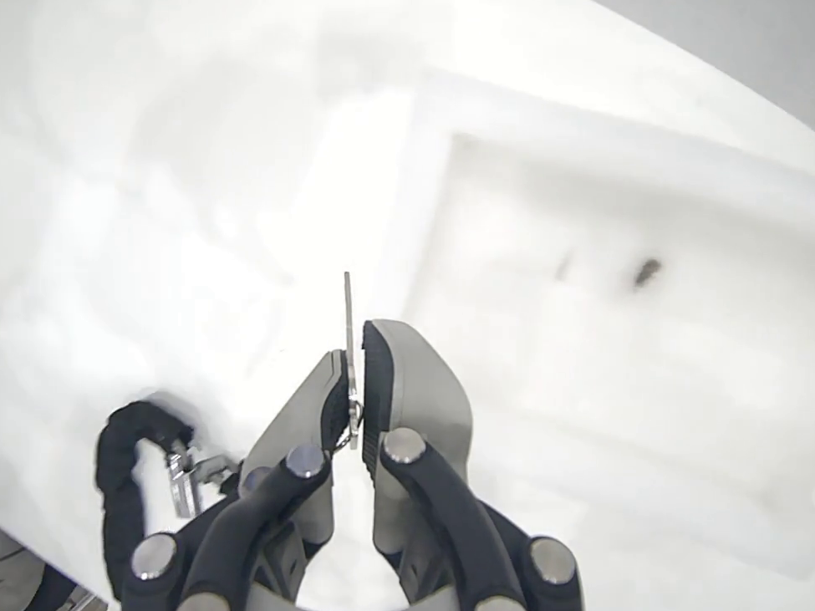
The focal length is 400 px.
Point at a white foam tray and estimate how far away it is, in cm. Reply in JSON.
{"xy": [700, 398], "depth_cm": 19.2}
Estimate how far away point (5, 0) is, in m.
0.228
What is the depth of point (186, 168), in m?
0.236
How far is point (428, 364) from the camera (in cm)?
10.6
